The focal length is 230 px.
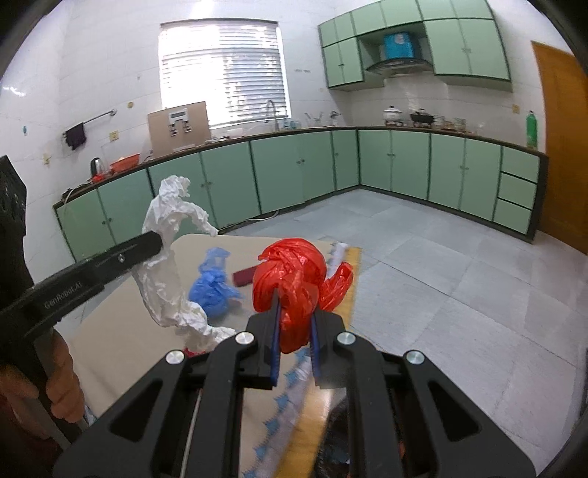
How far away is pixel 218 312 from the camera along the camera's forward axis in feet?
1.124

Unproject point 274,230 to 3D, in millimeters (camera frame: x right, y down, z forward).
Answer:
(-173, -82, 1853)

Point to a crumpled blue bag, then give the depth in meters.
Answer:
(215, 291), 0.355 meters

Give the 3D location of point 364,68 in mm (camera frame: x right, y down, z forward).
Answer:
(795, -1998, 1960)

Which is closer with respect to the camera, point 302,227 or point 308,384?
point 308,384

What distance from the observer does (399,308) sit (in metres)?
0.943

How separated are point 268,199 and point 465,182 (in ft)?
5.983

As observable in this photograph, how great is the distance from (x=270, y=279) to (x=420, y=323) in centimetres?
97.4

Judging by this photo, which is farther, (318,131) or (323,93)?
(323,93)

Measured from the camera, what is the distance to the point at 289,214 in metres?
2.112

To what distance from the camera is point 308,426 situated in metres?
0.196

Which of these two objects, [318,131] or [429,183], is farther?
[318,131]

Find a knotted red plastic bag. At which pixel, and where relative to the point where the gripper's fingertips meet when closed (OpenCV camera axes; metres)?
(294,279), offset (-0.002, -0.015, -0.009)

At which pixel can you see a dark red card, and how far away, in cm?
[244, 276], 44.2 cm

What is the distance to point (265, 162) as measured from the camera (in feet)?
6.181

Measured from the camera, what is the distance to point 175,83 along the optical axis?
5.134 feet

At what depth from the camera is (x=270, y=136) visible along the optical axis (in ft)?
5.968

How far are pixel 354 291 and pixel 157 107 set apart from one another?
2.269 metres

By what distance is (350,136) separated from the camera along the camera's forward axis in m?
2.323

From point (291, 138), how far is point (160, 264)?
202.6 centimetres
